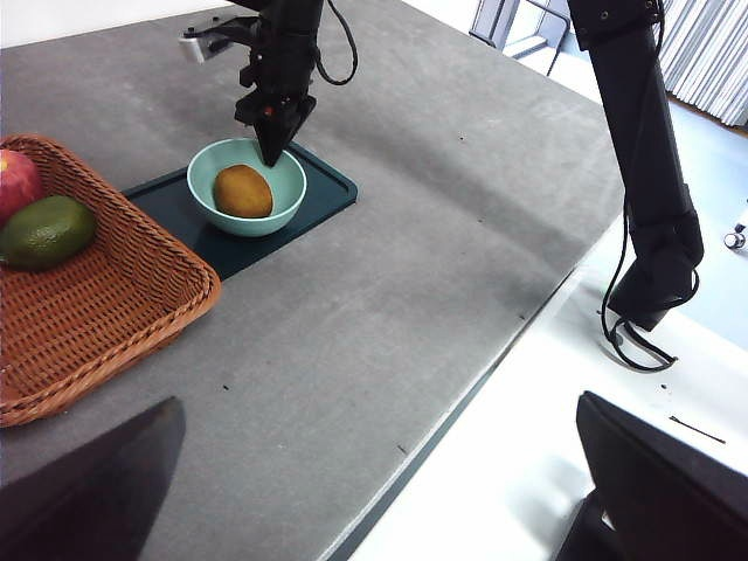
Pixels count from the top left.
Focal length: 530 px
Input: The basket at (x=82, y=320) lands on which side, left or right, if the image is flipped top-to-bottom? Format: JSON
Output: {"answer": "left"}
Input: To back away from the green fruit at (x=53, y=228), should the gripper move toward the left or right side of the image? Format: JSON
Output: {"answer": "right"}
